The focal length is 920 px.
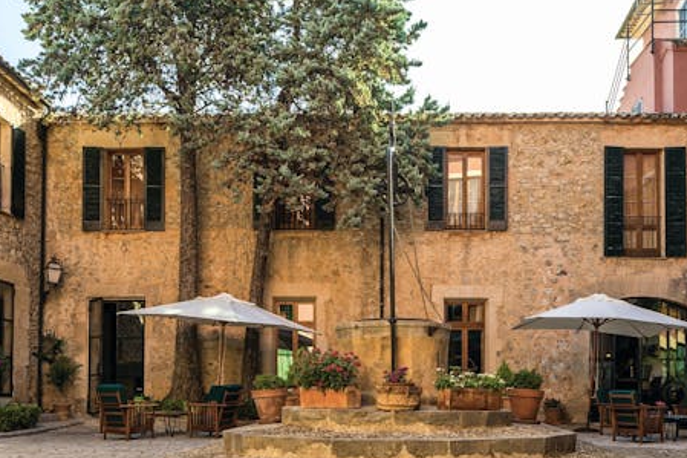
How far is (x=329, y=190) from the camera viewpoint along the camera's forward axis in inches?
597

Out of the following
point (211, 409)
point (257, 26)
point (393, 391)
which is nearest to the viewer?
point (393, 391)

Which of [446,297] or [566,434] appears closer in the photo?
[566,434]

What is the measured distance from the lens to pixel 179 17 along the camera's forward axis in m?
14.5

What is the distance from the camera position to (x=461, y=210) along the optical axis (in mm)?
15923

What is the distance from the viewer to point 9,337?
49.7ft

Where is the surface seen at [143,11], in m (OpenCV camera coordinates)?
(-3.05, -3.31, 14.14)

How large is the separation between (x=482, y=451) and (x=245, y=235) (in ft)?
29.1

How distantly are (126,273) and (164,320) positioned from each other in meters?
1.07

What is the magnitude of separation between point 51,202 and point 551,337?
8957 mm

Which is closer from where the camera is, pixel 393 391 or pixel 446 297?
pixel 393 391

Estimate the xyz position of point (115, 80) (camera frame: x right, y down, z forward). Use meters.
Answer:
(-3.58, -2.33, 14.61)

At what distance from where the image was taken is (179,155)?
15.9 meters

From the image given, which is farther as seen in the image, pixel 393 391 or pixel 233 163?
pixel 233 163

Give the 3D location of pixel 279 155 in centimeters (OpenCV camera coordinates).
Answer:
(-101, -115, 1449)

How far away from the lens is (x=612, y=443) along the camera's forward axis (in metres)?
11.6

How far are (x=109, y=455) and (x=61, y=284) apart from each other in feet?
21.7

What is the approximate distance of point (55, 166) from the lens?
1634 centimetres

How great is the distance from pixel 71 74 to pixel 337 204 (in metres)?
4.73

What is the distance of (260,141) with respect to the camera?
14517 millimetres

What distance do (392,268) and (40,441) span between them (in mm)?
5360

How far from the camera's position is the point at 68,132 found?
16.4 meters

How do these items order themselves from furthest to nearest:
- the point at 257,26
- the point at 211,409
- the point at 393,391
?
the point at 257,26
the point at 211,409
the point at 393,391
